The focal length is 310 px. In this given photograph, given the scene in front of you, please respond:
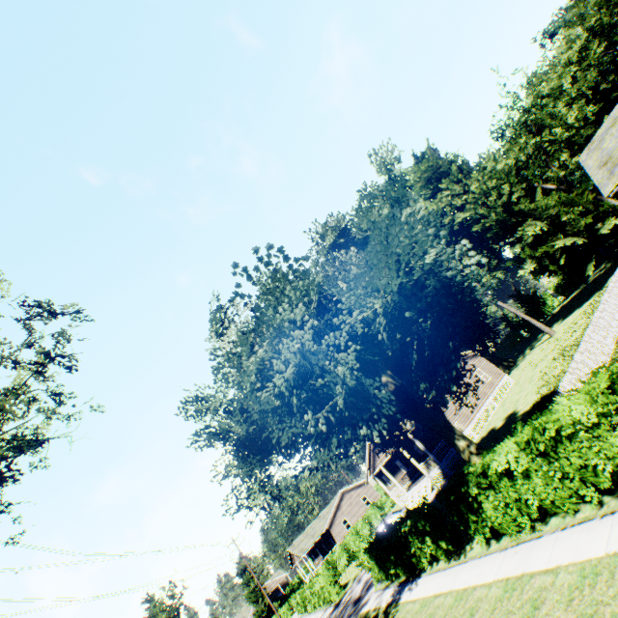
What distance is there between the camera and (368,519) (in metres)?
40.6

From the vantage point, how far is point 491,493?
9.98m

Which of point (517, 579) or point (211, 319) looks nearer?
point (517, 579)

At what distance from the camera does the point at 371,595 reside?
1866cm

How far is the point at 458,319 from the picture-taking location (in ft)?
29.7

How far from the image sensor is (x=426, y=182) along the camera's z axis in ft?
131

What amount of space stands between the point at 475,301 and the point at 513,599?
746 cm

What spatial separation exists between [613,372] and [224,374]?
36.8 feet

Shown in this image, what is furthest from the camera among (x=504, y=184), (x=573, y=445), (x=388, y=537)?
(x=504, y=184)

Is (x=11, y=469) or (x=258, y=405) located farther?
(x=11, y=469)

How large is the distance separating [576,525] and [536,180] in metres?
36.5

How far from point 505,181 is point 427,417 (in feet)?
106

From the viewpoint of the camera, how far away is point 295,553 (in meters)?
46.0

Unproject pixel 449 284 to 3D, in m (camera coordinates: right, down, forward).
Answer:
(4.08, -0.72, 8.98)

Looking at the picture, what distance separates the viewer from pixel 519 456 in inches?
346

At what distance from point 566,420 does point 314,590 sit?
1366 inches

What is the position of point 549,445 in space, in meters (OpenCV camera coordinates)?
(6.01, 3.41, 7.70)

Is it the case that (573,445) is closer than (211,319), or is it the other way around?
(573,445)

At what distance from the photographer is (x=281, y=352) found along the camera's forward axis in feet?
31.7

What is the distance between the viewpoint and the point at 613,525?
6.63m

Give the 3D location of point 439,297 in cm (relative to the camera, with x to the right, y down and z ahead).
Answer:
(406, -34, 959)

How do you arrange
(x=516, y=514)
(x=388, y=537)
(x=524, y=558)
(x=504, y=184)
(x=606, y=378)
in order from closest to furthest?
1. (x=606, y=378)
2. (x=524, y=558)
3. (x=516, y=514)
4. (x=388, y=537)
5. (x=504, y=184)

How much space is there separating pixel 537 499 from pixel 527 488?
319 millimetres
